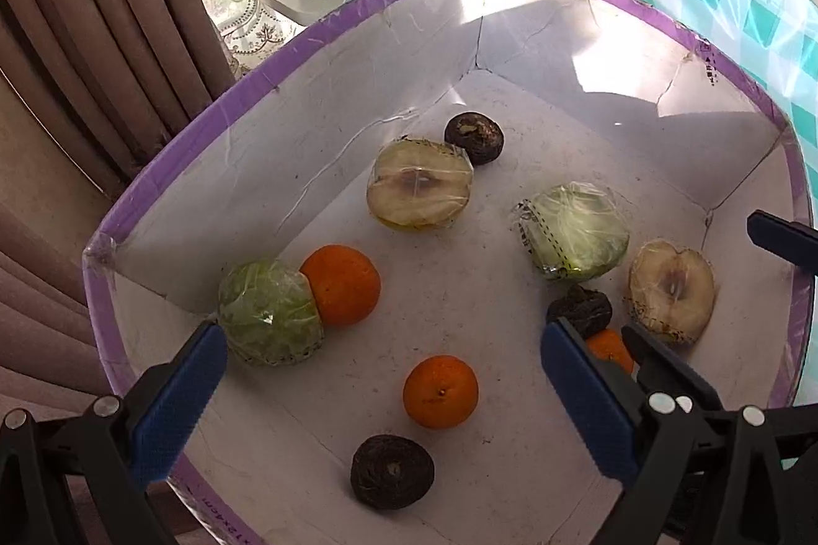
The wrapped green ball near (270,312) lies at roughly 17.0 cm from the camera.
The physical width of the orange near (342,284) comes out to 3.6 cm.
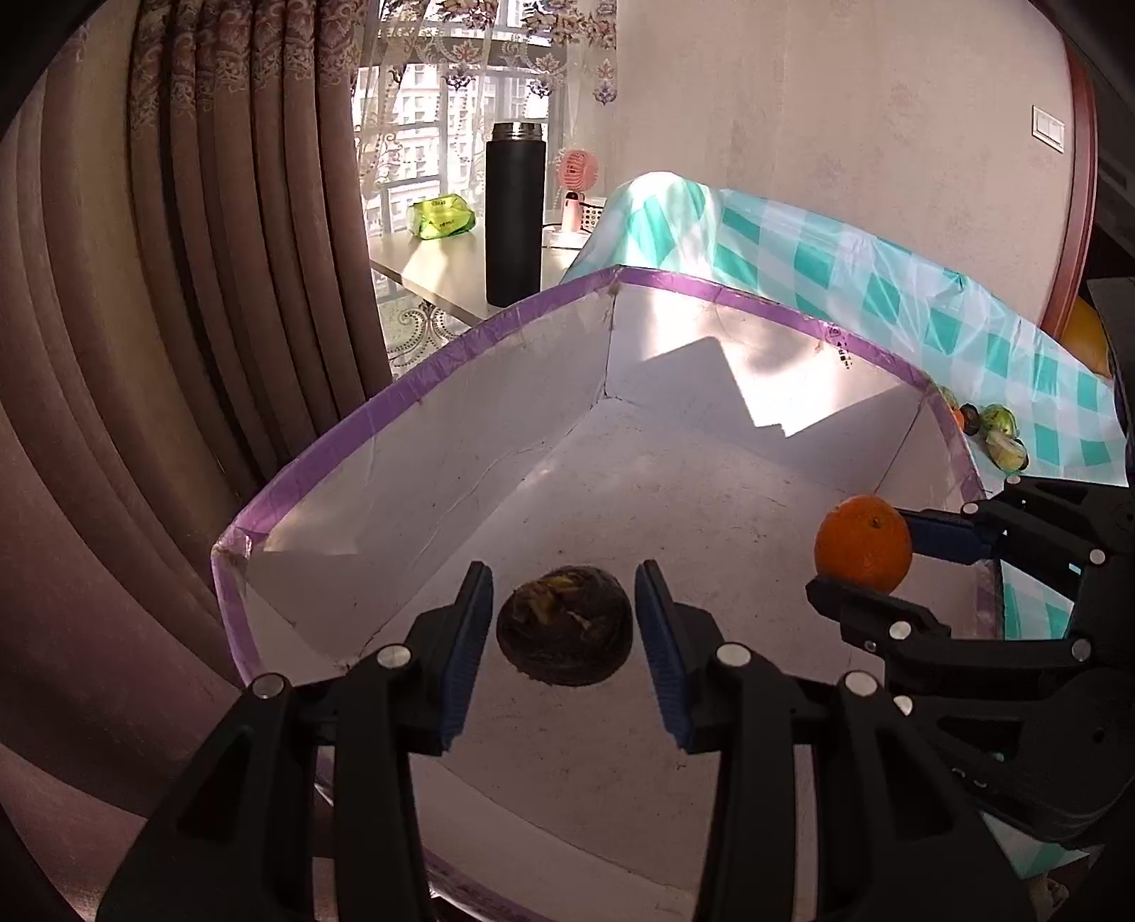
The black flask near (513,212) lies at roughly 41.1 cm from the camera.
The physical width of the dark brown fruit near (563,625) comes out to 3.6 cm.
